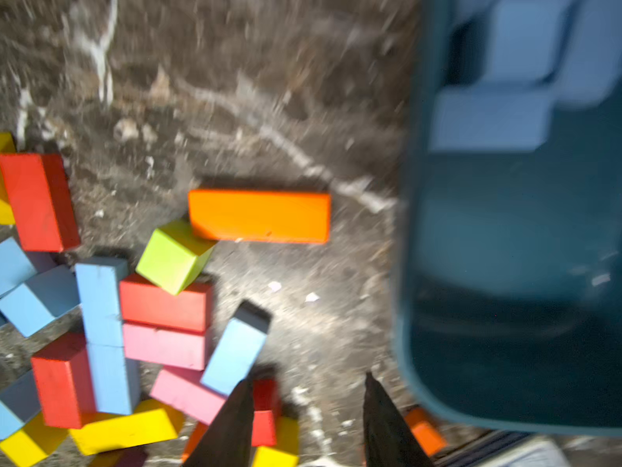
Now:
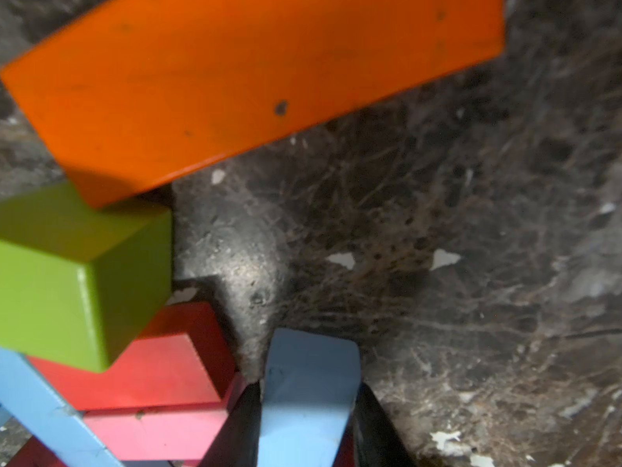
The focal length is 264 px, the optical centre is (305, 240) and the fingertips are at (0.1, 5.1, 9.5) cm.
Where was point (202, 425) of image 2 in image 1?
[188, 343]
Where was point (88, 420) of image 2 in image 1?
[125, 326]
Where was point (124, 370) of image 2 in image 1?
[164, 303]
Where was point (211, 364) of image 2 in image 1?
[205, 313]
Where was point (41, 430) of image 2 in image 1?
[91, 325]
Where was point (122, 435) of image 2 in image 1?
[139, 340]
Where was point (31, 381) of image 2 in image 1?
[110, 295]
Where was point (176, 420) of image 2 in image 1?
[175, 337]
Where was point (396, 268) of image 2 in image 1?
[294, 295]
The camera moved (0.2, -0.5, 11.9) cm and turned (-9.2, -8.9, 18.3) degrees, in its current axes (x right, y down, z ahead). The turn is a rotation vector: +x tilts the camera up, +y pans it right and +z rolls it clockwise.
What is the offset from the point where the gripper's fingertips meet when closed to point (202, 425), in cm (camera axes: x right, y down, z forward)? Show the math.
Match in image 1: (188, 343)
Lens distortion: small
Corrected for the turn = (188, 343) rotated by (9.2, 8.9, -18.3) degrees = (266, 316)
Disparity in y = 316 - 425 = -109 px
Pixels from centre = 316 - 240 = 76 px
Depth = (focal length × move down - pixels from centre × move ahead) / disparity = (264 × (-0.5) - 76 × 11.9) / (-109) = (-132 - 904.4) / (-109) = -1036.4 / (-109) = 9.5 cm
Right of the camera ≈ -3.7 cm
Down from the camera ≈ 6.2 cm
From the fingertips = (right, down, depth) - fingertips = (-3.7, 6.2, 9.5) - (0.1, 5.1, 9.5) = (-3.8, 1.1, 0.0) cm
Would closing now pinch that exact spot? maybe
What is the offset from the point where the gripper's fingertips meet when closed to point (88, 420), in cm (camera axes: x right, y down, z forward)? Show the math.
Match in image 1: (125, 326)
Lens distortion: small
Corrected for the turn = (125, 326) rotated by (9.2, 8.9, -18.3) degrees = (210, 316)
Disparity in x = 210 - 88 = 122 px
Pixels from centre = 210 - 305 = -95 px
Depth = (focal length × move right - pixels from centre × move ahead) / disparity = (264 × 0.2 - (-95) × 11.9) / 122 = (52.8 - (-1130.5)) / 122 = 1183.3 / 122 = 9.7 cm
Right of the camera ≈ -8.0 cm
Down from the camera ≈ 6.2 cm
From the fingertips = (right, down, depth) - fingertips = (-8.0, 6.2, 9.7) - (0.1, 5.1, 9.5) = (-8.1, 1.1, 0.2) cm
Would closing now pinch that exact spot? no
